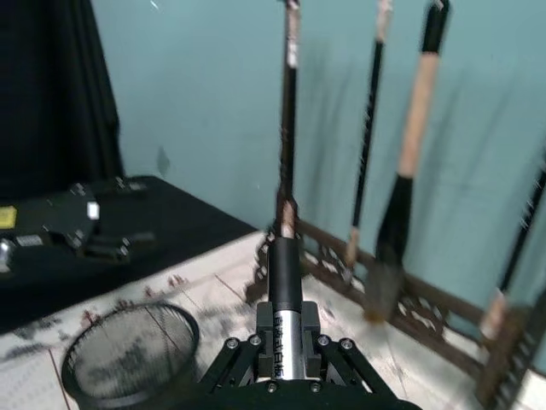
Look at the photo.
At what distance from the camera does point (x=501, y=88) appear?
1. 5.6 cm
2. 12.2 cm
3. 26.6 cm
3
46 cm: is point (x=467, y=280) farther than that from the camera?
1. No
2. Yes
1
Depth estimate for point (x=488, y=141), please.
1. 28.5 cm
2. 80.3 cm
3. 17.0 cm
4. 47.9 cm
1
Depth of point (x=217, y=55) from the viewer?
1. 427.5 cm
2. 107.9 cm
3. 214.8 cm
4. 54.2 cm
4
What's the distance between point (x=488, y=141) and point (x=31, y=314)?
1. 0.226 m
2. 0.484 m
2
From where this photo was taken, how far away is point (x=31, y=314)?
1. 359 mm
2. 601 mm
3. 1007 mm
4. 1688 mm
1
